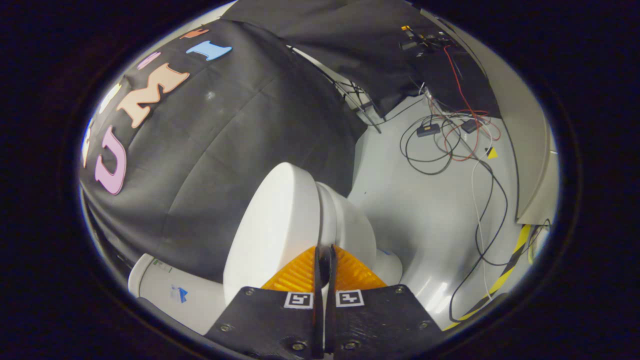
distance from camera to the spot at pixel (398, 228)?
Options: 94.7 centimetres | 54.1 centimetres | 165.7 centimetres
54.1 centimetres
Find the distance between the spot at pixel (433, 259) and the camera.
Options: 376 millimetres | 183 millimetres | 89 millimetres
376 millimetres
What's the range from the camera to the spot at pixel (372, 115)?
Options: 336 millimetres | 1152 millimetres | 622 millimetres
1152 millimetres
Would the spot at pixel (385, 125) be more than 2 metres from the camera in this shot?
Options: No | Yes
No
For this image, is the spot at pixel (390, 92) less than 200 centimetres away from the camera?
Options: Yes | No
Yes
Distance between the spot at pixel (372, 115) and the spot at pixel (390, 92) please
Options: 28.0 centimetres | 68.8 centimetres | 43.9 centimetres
28.0 centimetres
